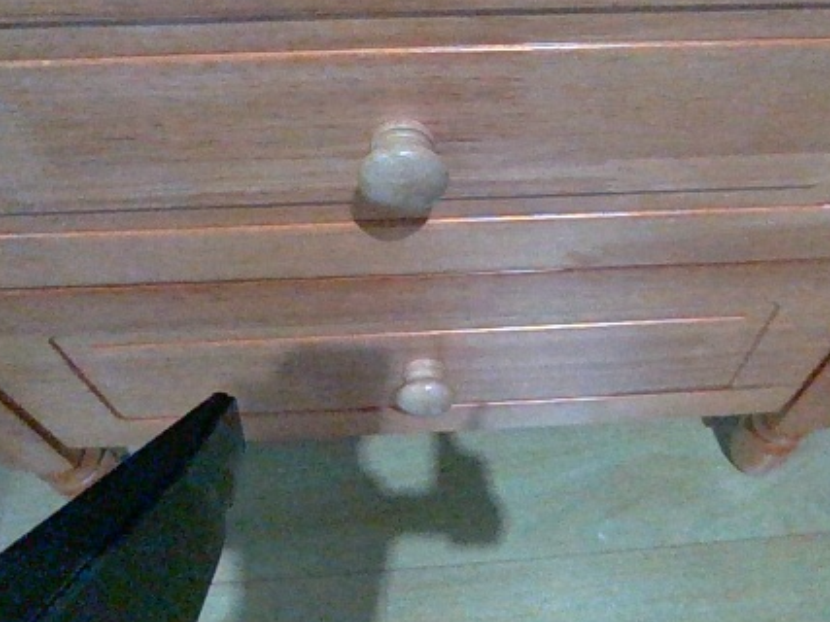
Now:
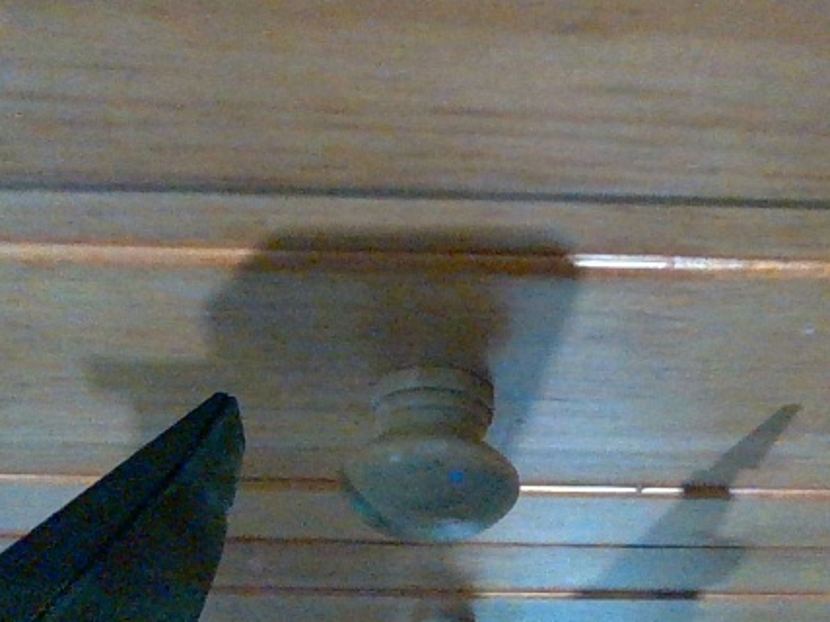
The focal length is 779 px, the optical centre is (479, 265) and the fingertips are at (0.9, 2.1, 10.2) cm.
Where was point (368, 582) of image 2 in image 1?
[373, 322]
